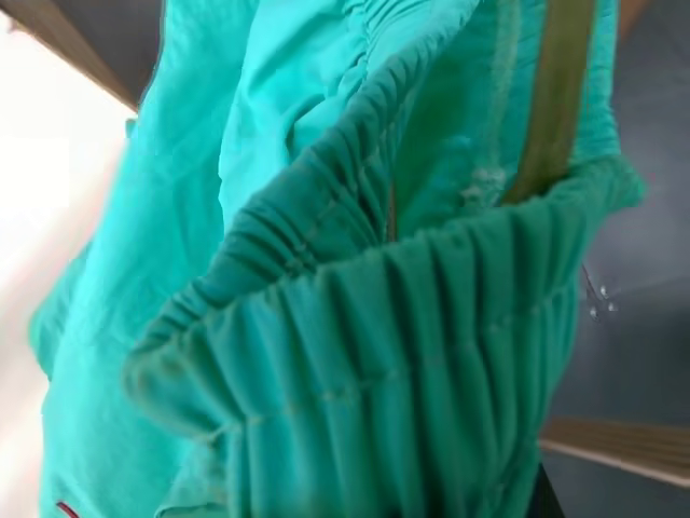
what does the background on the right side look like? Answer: It's a dark grey surface with a brown strip near the bottom.
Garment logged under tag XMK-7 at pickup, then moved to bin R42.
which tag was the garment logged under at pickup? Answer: It was logged under tag XMK-7.
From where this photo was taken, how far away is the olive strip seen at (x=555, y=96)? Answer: 10.0 centimetres
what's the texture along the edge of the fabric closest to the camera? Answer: gathered, ruffled folds
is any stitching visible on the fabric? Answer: yes, there's a stitched seam
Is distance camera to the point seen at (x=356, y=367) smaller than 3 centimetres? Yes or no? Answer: No
